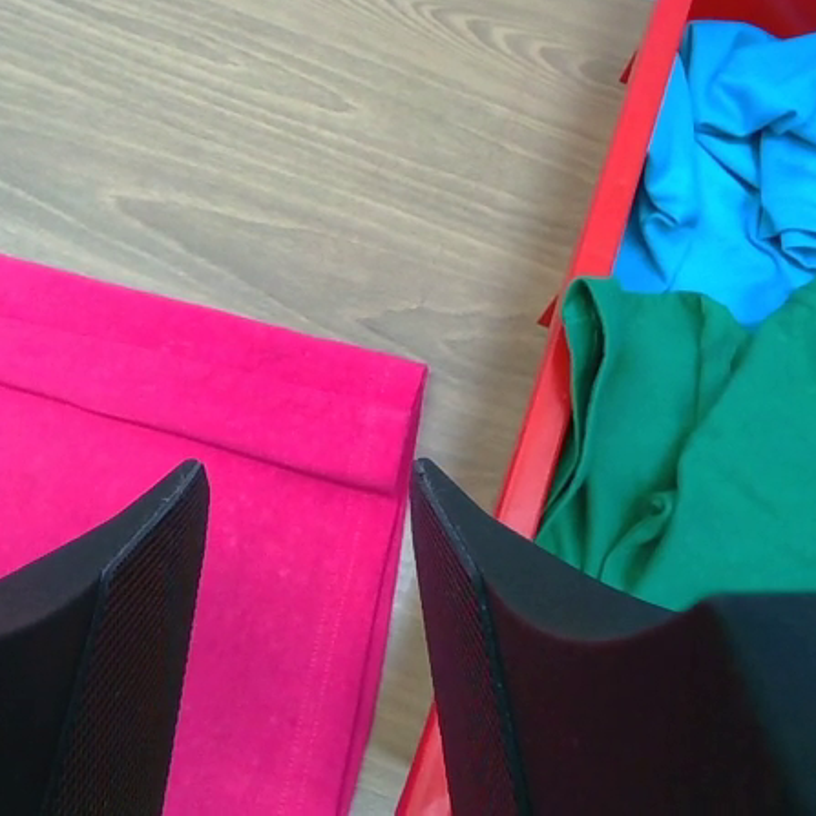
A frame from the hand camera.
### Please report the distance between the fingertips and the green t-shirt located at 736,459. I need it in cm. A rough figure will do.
Approximately 17 cm

